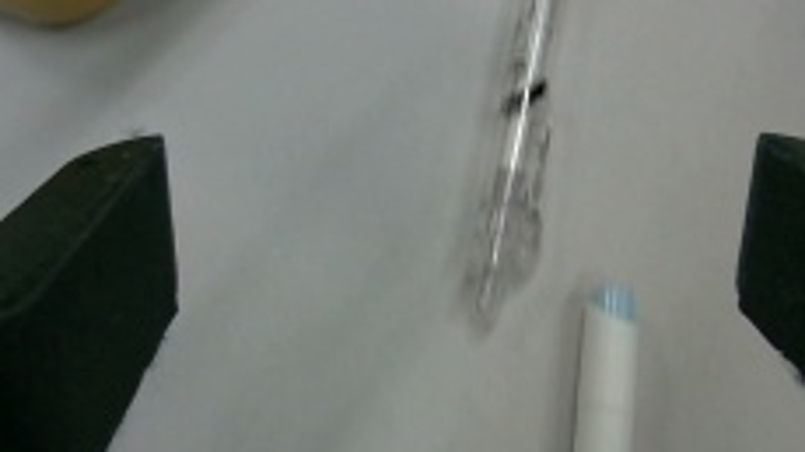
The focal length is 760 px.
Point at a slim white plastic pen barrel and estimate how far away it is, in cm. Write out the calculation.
Pixel: (607, 345)
Opposite edges: (577, 414), (633, 417)
Size in pixels = sqrt((633 - 577)**2 + (417 - 414)**2) = 56 px
Real size ~ 1.3 cm
Distance from the camera = focal length * real size / size in pixels = 760 * 1.3 / 56 = 17.6 cm
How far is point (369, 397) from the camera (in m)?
0.172
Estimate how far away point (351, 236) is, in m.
0.188
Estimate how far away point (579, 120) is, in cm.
21.1
